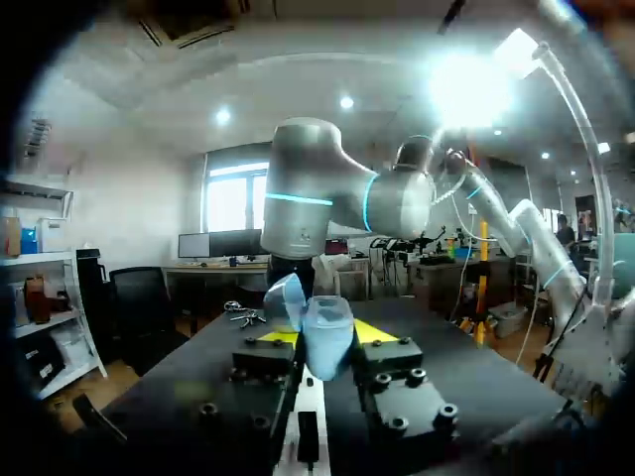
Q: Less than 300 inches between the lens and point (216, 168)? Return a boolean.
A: true
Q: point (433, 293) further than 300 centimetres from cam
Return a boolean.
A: false
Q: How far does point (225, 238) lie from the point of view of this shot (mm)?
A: ~2469 millimetres
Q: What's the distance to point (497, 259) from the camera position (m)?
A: ~1.458 metres
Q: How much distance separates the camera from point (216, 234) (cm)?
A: ~246.7 centimetres
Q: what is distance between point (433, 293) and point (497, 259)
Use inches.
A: ~31.9 inches
